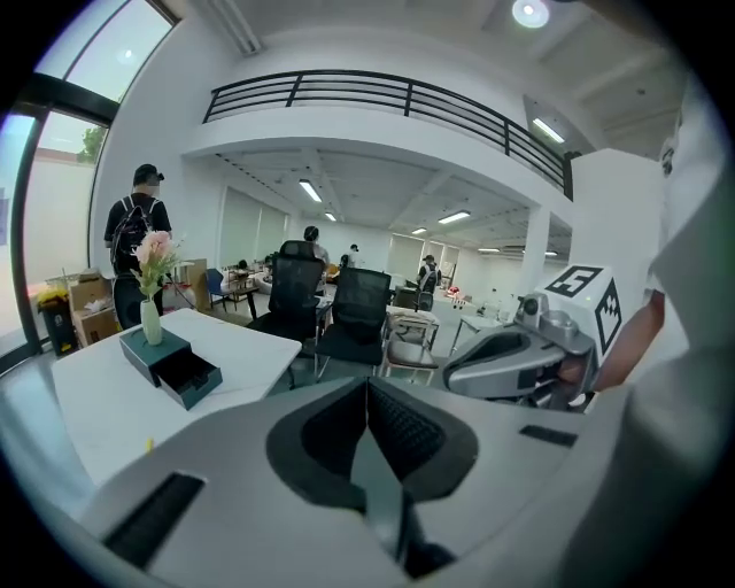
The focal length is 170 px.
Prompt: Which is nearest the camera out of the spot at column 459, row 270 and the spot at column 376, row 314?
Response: The spot at column 376, row 314

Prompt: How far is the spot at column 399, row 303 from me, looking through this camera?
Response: Approximately 434 cm

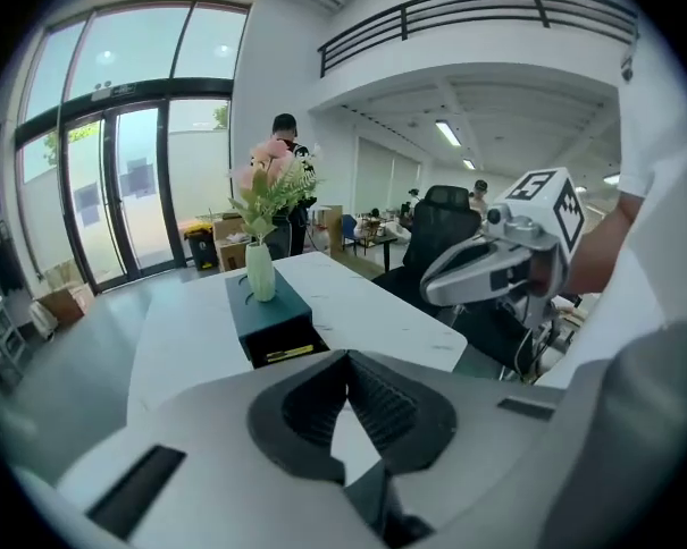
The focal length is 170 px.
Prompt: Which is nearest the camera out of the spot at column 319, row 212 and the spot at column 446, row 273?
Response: The spot at column 446, row 273

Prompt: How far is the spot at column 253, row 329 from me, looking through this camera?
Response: Approximately 29 cm

